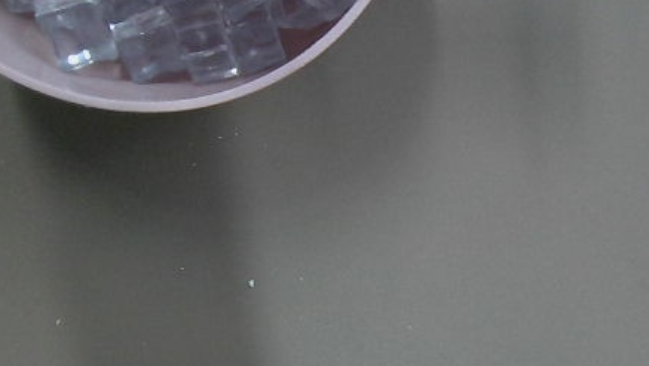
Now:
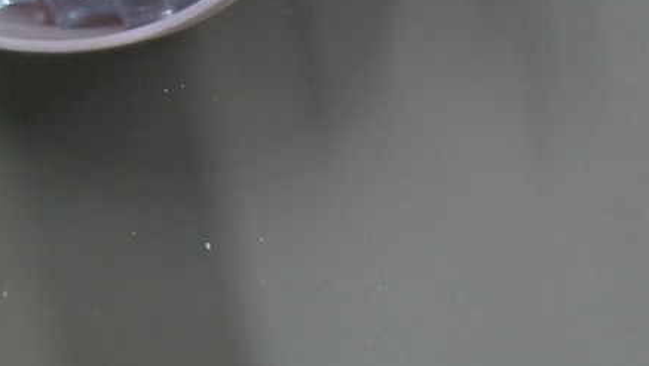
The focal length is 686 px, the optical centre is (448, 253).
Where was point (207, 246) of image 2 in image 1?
[250, 282]
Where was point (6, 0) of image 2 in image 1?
[88, 57]
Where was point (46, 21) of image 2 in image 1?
[122, 76]
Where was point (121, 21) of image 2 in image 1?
[190, 78]
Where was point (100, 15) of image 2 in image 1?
[172, 73]
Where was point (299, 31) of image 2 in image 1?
[346, 88]
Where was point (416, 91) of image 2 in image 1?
[451, 146]
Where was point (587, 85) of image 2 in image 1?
[610, 146]
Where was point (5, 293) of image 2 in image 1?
[57, 321]
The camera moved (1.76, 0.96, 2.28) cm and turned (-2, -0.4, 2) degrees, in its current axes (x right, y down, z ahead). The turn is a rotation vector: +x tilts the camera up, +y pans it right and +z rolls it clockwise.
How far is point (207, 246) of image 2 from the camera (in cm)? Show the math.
In image 1: (250, 282)
Lens distortion: small
Corrected for the turn = (250, 282) rotated by (2, 0.4, -2) degrees = (256, 265)
Disparity in x = 256 − 207 = 49 px
Pixels from centre = 256 − 448 = -192 px
Depth = (focal length × move right − pixels from centre × move ahead) / disparity = (686 × 1.76 − (-192) × 2.28) / 49 = (1207.36 − (-437.76)) / 49 = 1645.12 / 49 = 33.6 cm
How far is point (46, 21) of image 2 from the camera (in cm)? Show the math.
In image 1: (122, 76)
Lens distortion: small
Corrected for the turn = (122, 76) rotated by (2, 0.4, -2) degrees = (118, 62)
Disparity in x = 118 − 46 = 72 px
Pixels from centre = 118 − 448 = -330 px
Depth = (focal length × move right − pixels from centre × move ahead) / disparity = (686 × 1.76 − (-330) × 2.28) / 72 = (1207.36 − (-752.4)) / 72 = 1959.76 / 72 = 27.2 cm
